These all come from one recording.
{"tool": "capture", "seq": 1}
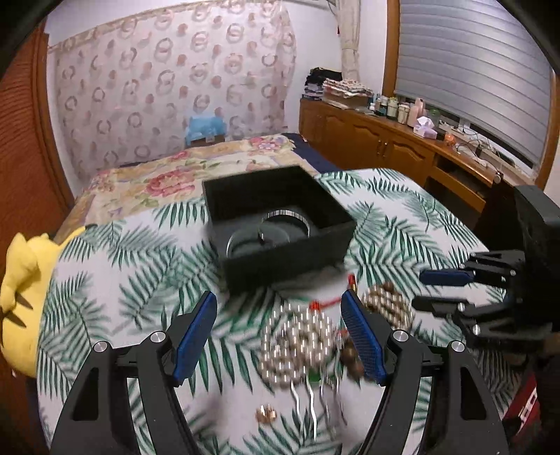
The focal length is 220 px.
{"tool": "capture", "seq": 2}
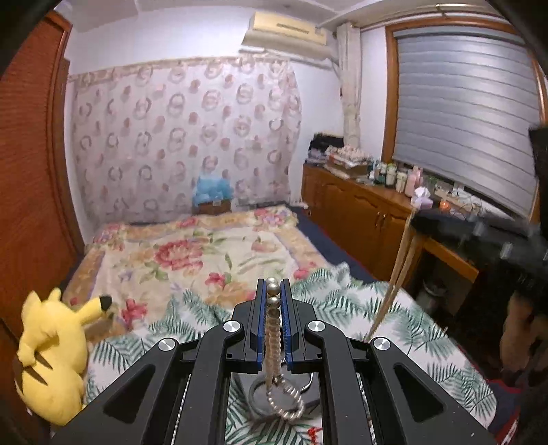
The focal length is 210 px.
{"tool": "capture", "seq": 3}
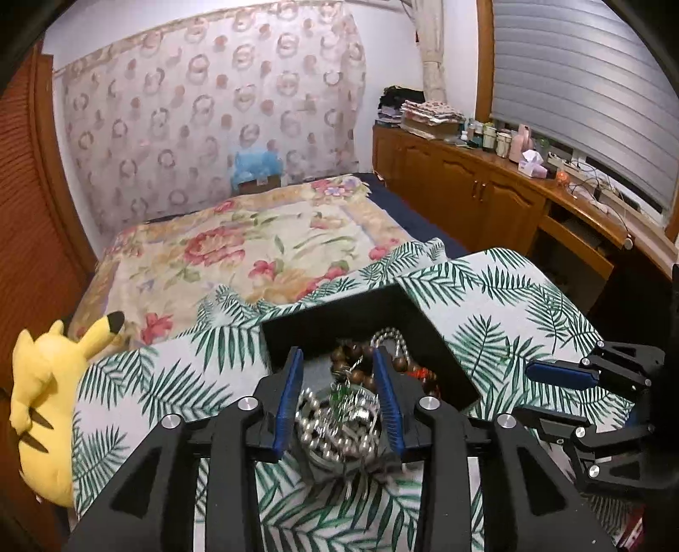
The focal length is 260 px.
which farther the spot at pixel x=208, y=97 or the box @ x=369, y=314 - the spot at pixel x=208, y=97
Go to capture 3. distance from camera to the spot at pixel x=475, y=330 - 0.260 meters
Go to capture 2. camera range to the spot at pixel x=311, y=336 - 0.074 meters
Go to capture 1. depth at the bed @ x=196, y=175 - 0.992 meters
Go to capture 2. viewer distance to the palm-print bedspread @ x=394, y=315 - 0.376 meters
